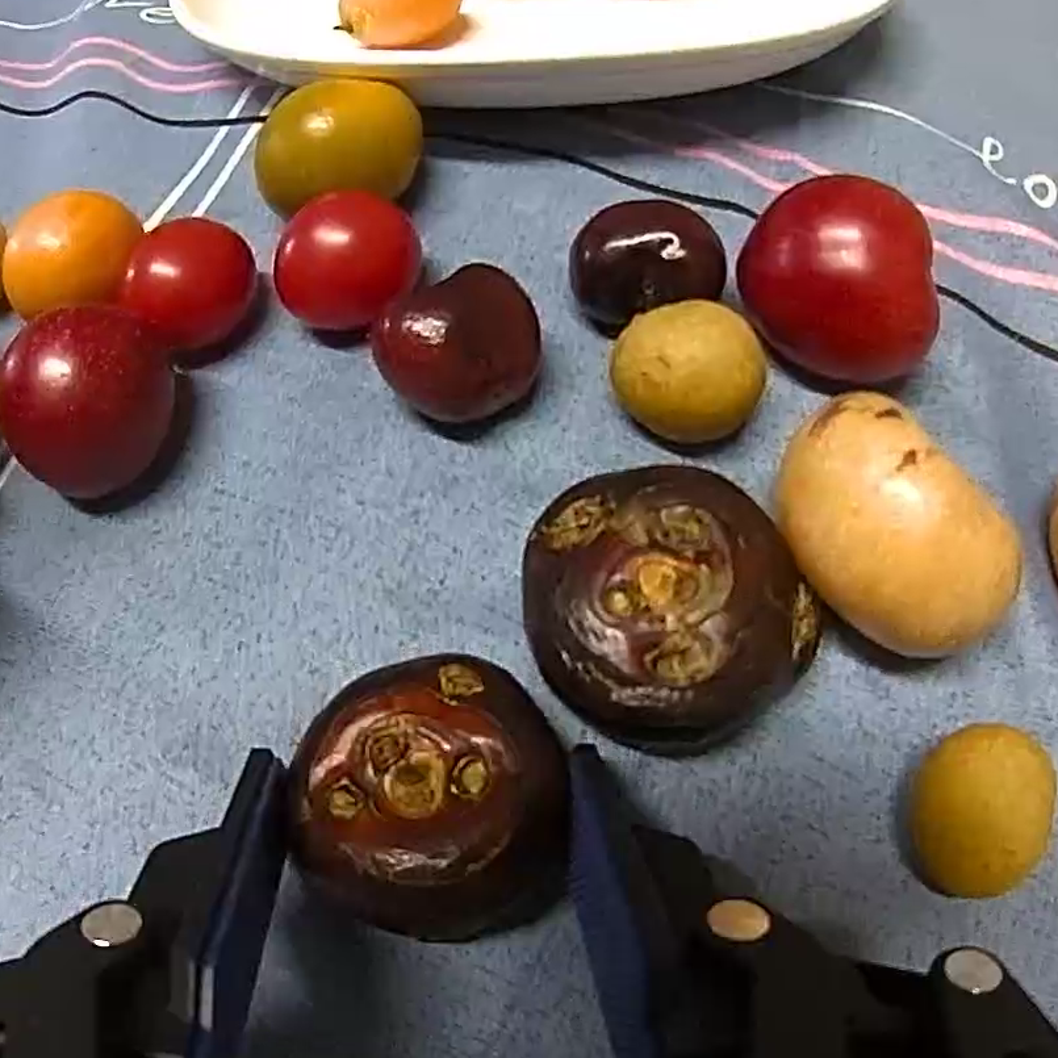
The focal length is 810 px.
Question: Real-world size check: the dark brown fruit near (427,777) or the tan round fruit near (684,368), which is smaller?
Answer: The tan round fruit.

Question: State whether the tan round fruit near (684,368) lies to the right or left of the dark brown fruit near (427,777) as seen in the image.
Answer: Right.

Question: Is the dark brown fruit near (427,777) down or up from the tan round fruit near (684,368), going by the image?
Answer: Down.

